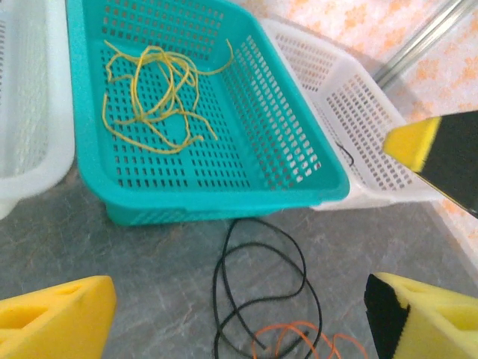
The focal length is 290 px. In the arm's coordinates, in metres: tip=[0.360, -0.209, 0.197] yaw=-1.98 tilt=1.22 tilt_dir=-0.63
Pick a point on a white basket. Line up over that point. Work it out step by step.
White basket: pixel (37, 140)
Where the gripper would land: below the picture
Error right in the picture: about -0.102 m
Error up in the picture: about 0.122 m
Picture right, in the arm's axes = (cos(yaw), sin(yaw)) = (cos(-1.98), sin(-1.98)) = (-0.398, -0.917)
Picture up, in the arm's axes = (-sin(yaw), cos(yaw)) = (0.917, -0.398)
Move = error right * picture right + error up * picture up = -0.102 * (-0.398, -0.917) + 0.122 * (0.917, -0.398) = (0.152, 0.045) m
New position = tip + move = (0.360, -0.209) + (0.152, 0.045) = (0.512, -0.164) m
Length of the move = sqrt(0.152^2 + 0.045^2) = 0.159 m
Lined up before moving (within 0.02 m)? 0.159 >= 0.02, so no
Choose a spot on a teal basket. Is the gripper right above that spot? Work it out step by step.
Teal basket: pixel (271, 162)
Where the gripper would land: below the picture
Error right in the picture: about 0.133 m
Error up in the picture: about 0.237 m
Picture right, in the arm's axes = (cos(yaw), sin(yaw)) = (cos(-1.98), sin(-1.98)) = (-0.398, -0.917)
Picture up, in the arm's axes = (-sin(yaw), cos(yaw)) = (0.917, -0.398)
Move = error right * picture right + error up * picture up = 0.133 * (-0.398, -0.917) + 0.237 * (0.917, -0.398) = (0.164, -0.216) m
New position = tip + move = (0.360, -0.209) + (0.164, -0.216) = (0.524, -0.425) m
Length of the move = sqrt(0.164^2 + (-0.216)^2) = 0.271 m
Lined up (within 0.02 m)? 0.271 >= 0.02, so no
